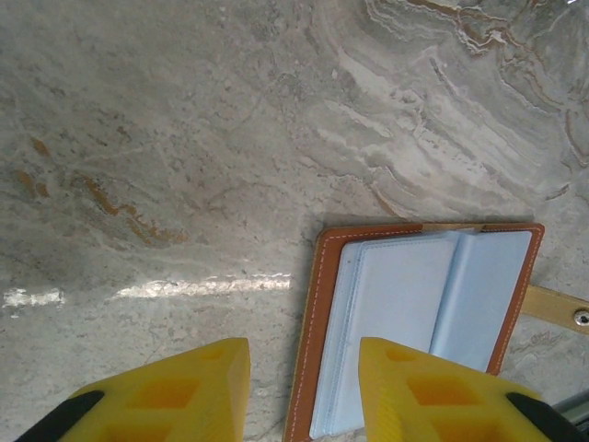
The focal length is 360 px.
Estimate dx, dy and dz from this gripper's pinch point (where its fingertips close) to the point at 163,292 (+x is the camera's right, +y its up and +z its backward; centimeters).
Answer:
(-4.5, 1.2, -2.4)

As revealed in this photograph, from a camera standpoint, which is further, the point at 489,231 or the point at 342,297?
the point at 489,231

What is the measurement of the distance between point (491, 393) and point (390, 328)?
101mm

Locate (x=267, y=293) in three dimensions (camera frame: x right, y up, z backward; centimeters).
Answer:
(-1.2, -2.7, -13.7)

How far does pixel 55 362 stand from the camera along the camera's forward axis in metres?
0.107

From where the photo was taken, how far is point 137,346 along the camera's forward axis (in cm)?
11.8

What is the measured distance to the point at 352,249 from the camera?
13.8 cm

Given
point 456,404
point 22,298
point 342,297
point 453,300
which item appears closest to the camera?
point 456,404

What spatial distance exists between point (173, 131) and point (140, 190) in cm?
1.9

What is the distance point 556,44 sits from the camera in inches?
6.84

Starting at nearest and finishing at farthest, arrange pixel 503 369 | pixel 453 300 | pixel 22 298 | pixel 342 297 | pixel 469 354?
pixel 22 298
pixel 342 297
pixel 453 300
pixel 469 354
pixel 503 369

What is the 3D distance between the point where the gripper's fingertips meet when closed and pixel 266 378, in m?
0.066

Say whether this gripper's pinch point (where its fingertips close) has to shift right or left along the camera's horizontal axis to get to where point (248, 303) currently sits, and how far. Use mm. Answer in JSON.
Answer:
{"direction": "left", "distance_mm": 20}

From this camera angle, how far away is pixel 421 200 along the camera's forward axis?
0.530 feet

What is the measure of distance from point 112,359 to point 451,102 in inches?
6.33

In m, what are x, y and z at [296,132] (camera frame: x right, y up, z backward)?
(-0.001, 0.030, -0.122)

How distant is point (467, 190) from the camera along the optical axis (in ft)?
0.575

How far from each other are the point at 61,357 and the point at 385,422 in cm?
9.6

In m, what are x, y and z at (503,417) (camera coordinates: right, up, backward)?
(0.032, -0.031, -0.056)

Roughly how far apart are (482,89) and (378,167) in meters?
0.064

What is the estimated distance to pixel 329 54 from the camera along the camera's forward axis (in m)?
0.119

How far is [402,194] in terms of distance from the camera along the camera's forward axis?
155 millimetres

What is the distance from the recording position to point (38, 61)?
0.275 feet

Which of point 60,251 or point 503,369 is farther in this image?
point 503,369

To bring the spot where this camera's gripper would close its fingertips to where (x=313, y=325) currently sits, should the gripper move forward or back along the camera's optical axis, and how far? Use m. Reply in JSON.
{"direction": "forward", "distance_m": 0.050}

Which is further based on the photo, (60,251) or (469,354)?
(469,354)

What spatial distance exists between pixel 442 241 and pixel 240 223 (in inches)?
3.67
